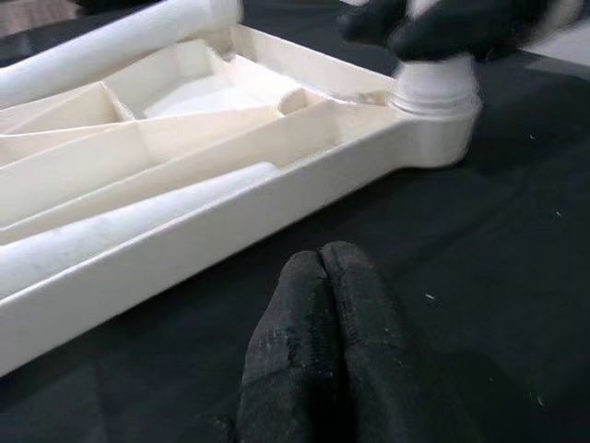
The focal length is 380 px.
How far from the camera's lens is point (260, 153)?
0.763 feet

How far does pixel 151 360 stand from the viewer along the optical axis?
16.5cm

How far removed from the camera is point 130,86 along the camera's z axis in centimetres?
35.2

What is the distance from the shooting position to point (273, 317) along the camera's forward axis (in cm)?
7.1

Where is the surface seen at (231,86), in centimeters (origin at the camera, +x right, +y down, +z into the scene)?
(-6.4, -13.4, 36.4)

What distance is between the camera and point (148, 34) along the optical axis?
0.37m

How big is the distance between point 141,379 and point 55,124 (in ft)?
0.80

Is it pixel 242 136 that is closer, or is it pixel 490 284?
pixel 490 284

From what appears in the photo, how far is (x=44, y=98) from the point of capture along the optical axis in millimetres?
306

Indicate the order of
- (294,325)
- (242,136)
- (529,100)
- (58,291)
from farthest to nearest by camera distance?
(529,100) → (242,136) → (58,291) → (294,325)

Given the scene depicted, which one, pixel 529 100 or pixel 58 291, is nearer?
pixel 58 291

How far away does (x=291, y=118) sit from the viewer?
23.8cm

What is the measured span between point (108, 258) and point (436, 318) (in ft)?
0.46

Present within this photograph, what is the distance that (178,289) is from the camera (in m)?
0.19

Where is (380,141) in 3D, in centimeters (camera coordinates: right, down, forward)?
(4.8, -4.9, 22.1)

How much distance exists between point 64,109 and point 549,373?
1.217ft

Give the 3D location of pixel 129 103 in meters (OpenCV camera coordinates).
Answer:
(-0.154, -0.111, 0.343)

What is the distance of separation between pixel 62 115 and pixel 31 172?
97mm

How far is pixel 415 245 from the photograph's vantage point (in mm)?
198

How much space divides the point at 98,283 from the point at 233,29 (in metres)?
0.35

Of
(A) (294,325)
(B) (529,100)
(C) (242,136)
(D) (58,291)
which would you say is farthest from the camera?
(B) (529,100)

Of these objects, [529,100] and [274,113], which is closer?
[274,113]

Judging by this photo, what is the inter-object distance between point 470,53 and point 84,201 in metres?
0.21
